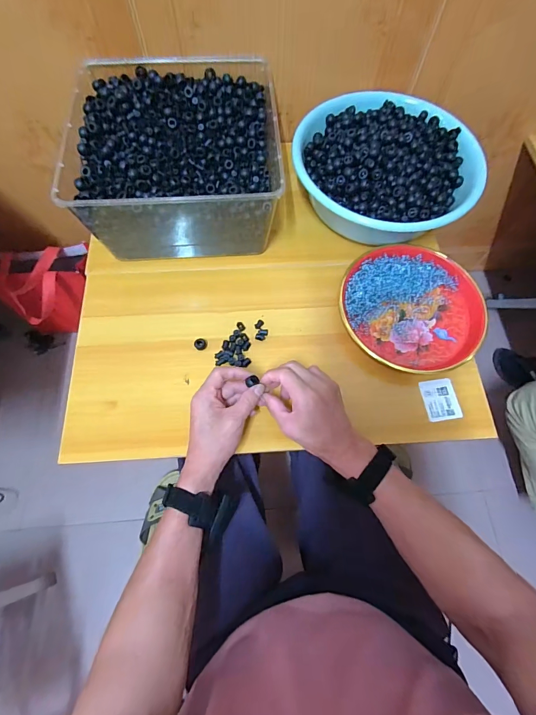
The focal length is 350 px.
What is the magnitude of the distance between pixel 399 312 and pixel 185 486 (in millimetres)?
393

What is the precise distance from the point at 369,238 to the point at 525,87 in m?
0.374

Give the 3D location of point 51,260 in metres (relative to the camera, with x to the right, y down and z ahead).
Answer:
(-0.474, -0.212, 0.764)

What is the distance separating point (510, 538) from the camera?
2.720 feet

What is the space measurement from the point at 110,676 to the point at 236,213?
515 mm

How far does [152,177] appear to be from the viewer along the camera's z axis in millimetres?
505

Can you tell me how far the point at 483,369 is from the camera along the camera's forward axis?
1022mm

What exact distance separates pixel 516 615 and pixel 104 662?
353mm

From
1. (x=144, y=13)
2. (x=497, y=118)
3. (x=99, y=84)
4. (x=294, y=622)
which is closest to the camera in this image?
(x=294, y=622)

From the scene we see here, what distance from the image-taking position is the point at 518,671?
281mm

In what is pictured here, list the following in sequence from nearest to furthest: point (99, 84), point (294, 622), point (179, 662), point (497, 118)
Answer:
point (179, 662), point (294, 622), point (99, 84), point (497, 118)

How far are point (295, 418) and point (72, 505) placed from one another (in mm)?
695

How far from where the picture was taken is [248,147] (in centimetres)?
53.9

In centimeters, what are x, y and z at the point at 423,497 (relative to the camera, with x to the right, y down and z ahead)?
(17.1, 15.4, 38.3)

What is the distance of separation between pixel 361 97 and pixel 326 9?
12.4 cm

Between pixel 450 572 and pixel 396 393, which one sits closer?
pixel 450 572

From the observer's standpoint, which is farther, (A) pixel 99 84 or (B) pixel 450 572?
(A) pixel 99 84

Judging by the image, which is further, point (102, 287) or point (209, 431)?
point (102, 287)

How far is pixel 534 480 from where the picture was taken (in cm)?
77.2

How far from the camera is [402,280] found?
1.742ft

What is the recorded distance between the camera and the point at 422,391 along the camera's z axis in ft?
1.646

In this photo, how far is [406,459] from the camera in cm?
87.6

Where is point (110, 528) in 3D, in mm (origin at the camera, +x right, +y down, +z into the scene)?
(-383, 414, 847)
